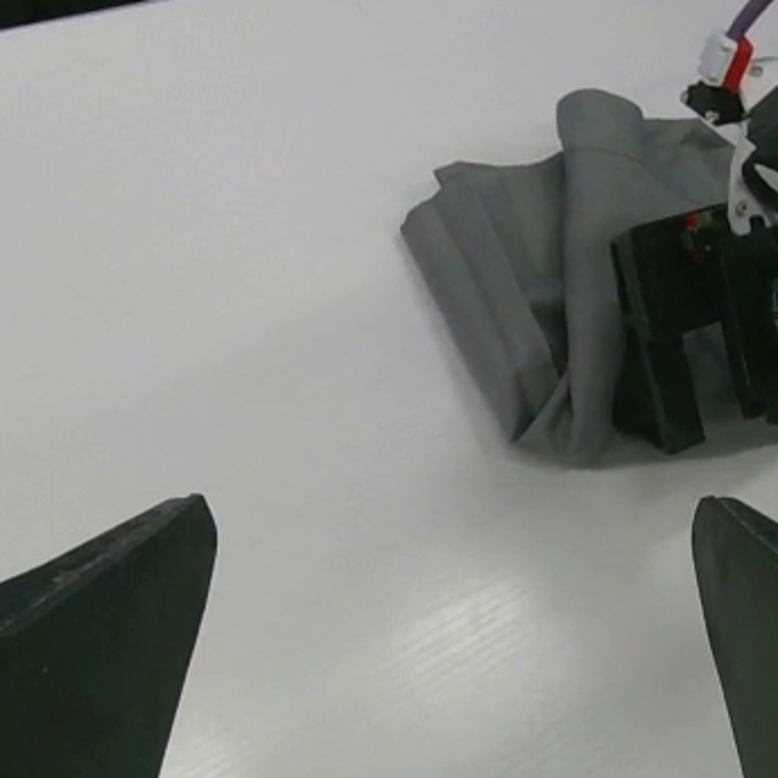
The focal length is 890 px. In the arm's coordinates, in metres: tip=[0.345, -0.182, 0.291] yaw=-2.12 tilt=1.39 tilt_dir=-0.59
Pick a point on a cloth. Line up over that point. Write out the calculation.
Cloth: at (512, 240)
Going straight down, the gripper lands at: (344, 750)
Offset right in the image ≈ 0.075 m
Offset up in the image ≈ 0.277 m
Image right, in the arm's axes = (cos(yaw), sin(yaw)) = (cos(-2.12), sin(-2.12)) = (-0.522, -0.853)
Image up, in the arm's axes = (-sin(yaw), cos(yaw)) = (0.853, -0.522)
Move = offset right · image right + offset up · image up = 0.075 · (-0.522, -0.853) + 0.277 · (0.853, -0.522) = (0.197, -0.209) m
Target = tip + move = (0.345, -0.182) + (0.197, -0.209) = (0.542, -0.391) m
Length of the move = √(0.197² + (-0.209)²) = 0.287 m
Lined up already (within 0.02 m)? 0.287 ≥ 0.02, so no
